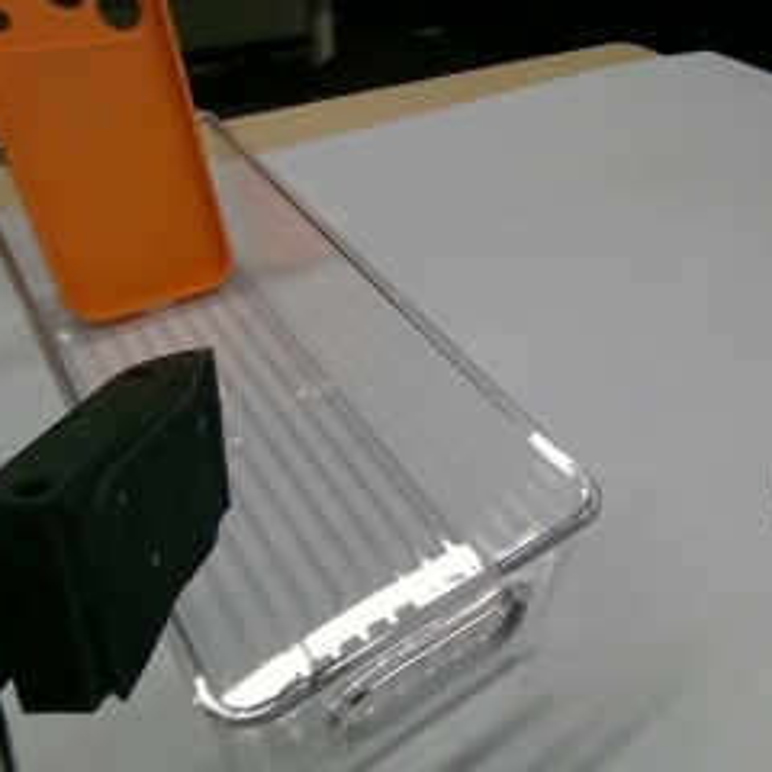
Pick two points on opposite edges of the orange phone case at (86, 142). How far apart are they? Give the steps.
True size ≈ 7.3 cm
Endpoints: (12, 165), (191, 111)
Size in the image = √((191 - 12)² + (165 - 111)²) = 187 px
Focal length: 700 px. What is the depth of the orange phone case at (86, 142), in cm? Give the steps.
Distance from the camera = focal length × true size / size in the image = 700 × 7.3 / 187 = 27.3 cm
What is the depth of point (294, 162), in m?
0.43
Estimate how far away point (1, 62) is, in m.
0.26
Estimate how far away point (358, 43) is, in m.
1.19
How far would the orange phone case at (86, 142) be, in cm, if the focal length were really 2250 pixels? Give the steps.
Distance from the camera = focal length × true size / size in the image = 2250 × 7.3 / 187 = 87.8 cm
